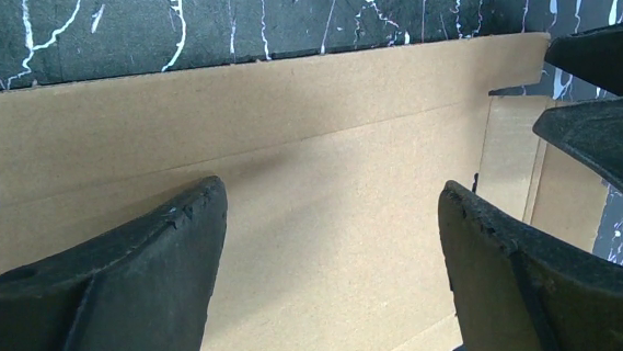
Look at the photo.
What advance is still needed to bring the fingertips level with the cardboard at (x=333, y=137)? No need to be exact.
3 cm

